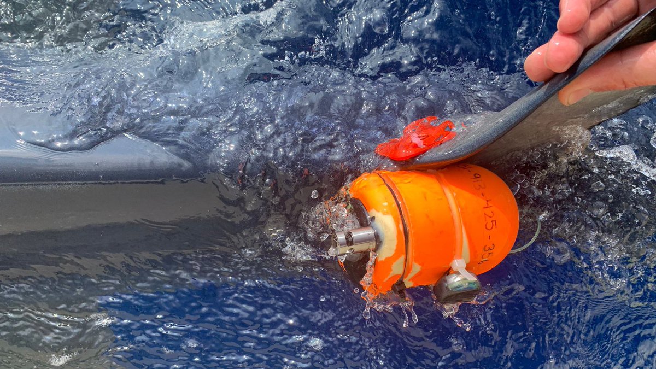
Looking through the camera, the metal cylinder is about 51.2 centimeters away.
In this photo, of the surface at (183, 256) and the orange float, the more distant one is the surface at (183, 256).
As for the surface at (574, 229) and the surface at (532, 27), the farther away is the surface at (532, 27).
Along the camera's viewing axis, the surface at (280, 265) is 67.7 centimeters out.
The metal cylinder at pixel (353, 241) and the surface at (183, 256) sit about 22.2 centimeters from each other.
